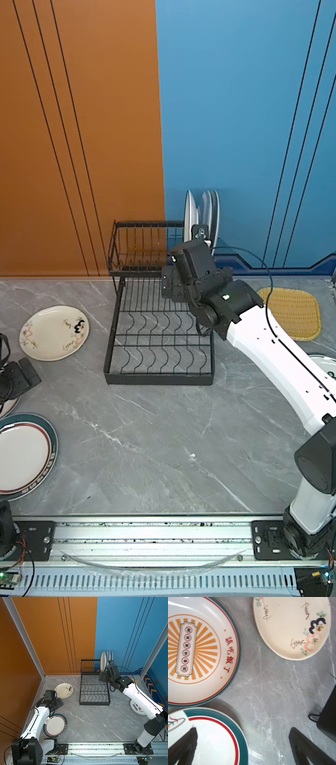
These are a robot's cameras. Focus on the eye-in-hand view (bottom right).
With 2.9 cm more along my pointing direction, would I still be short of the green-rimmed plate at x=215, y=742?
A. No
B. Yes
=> B
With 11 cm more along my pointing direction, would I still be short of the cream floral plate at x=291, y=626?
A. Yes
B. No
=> A
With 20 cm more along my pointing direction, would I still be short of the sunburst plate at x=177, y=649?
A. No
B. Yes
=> A
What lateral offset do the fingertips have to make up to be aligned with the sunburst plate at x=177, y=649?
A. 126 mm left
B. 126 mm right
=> A
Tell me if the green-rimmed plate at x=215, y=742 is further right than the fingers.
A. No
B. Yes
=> A
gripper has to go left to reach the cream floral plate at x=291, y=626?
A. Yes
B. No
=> B
